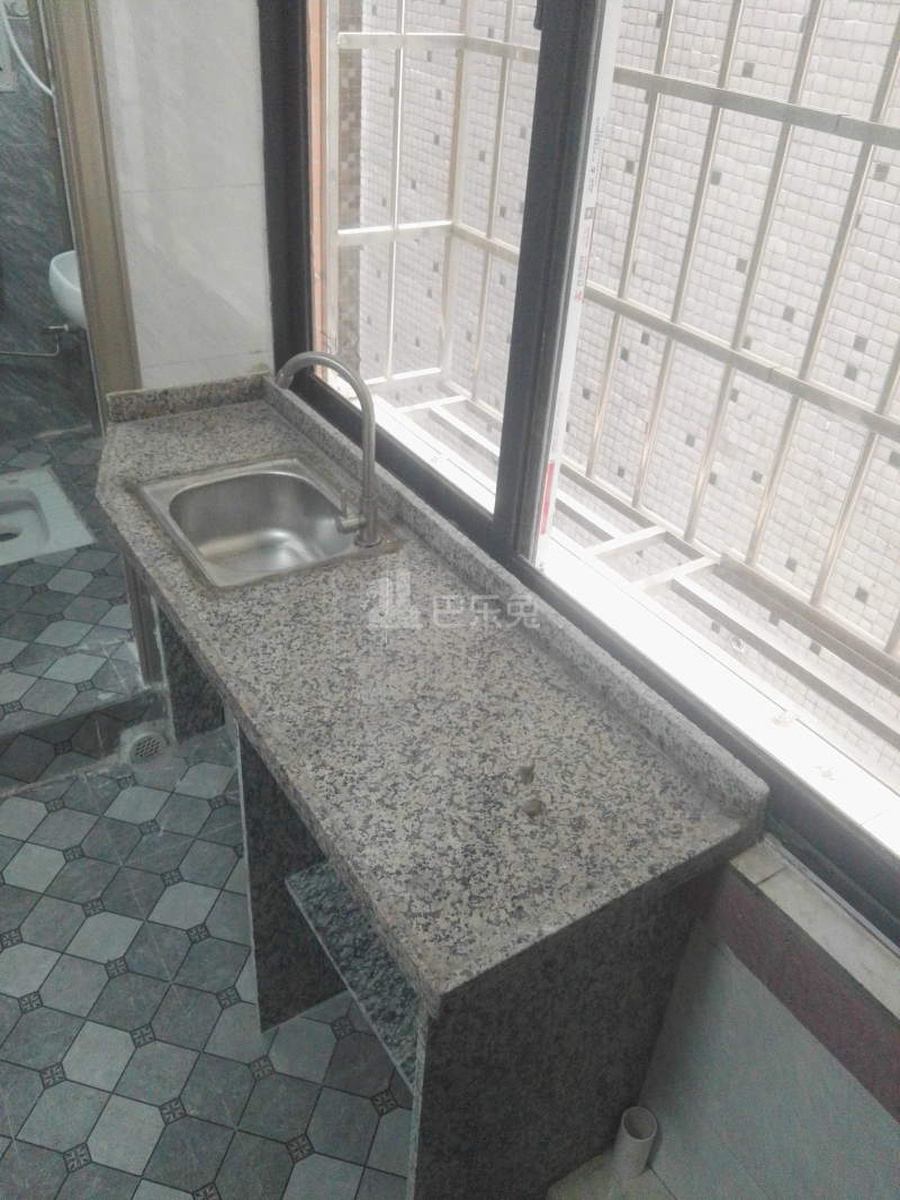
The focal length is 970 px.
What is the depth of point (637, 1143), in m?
1.402
